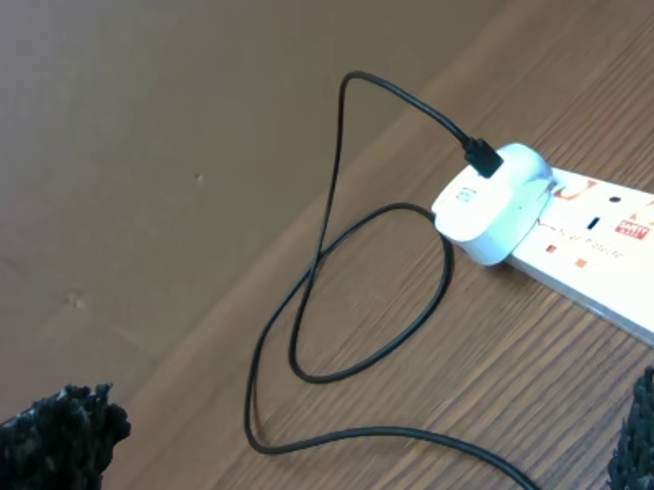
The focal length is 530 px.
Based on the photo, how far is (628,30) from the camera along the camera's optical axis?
392 mm

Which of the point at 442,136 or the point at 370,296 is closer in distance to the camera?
the point at 370,296

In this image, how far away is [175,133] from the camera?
22.60 inches

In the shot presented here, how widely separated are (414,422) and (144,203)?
40.8 cm

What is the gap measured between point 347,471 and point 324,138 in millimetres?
396

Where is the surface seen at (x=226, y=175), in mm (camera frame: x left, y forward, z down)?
(111, 602, -78)

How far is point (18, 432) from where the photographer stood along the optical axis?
78mm

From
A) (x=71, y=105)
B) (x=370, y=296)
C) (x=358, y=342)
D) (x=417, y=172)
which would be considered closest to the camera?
(x=358, y=342)

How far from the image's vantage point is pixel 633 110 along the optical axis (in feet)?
1.08

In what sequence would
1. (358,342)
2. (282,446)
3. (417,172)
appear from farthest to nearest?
(417,172) → (358,342) → (282,446)

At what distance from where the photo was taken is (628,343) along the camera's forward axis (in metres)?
0.23

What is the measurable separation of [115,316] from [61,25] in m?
0.31

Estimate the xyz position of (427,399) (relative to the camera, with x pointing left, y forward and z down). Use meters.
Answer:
(-0.058, 0.303, 0.088)

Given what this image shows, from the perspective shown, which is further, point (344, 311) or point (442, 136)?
point (442, 136)

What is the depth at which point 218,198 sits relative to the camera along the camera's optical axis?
60.8cm

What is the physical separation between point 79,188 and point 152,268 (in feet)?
0.38

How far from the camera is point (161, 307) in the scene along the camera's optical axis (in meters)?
0.63

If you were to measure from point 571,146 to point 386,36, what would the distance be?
31.3 centimetres

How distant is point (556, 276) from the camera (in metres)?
0.26

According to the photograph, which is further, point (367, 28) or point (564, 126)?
point (367, 28)

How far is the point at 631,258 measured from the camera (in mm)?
230

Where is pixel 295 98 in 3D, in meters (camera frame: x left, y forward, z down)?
(0.034, 0.592, -0.164)

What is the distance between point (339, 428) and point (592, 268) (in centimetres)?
18.7
